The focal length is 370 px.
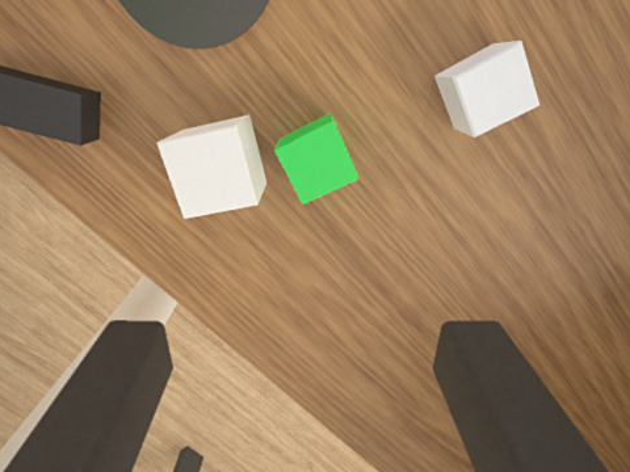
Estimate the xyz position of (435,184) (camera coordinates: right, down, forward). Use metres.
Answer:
(0.078, -0.034, 0.249)

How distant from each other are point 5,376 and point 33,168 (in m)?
1.69

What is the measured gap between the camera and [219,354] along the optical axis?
1358mm

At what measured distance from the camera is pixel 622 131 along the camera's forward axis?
0.24 meters

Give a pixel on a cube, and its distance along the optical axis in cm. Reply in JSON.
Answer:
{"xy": [315, 159], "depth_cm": 20.6}

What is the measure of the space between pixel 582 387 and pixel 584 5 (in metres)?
0.28

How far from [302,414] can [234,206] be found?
147.4 cm

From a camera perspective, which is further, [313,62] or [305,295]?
[305,295]

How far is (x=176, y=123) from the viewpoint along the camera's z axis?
232mm

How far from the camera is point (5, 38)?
0.689 feet

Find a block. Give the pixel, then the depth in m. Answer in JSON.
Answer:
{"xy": [214, 167], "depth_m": 0.198}

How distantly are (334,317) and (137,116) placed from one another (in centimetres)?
20.2

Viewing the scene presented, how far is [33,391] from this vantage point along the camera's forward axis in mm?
1447

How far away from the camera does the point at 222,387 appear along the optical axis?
142.7 centimetres

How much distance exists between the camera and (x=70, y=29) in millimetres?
209

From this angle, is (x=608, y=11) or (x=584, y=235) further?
(x=584, y=235)

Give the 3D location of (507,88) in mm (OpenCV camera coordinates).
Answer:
(96, -74, 193)

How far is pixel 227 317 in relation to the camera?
29.5cm
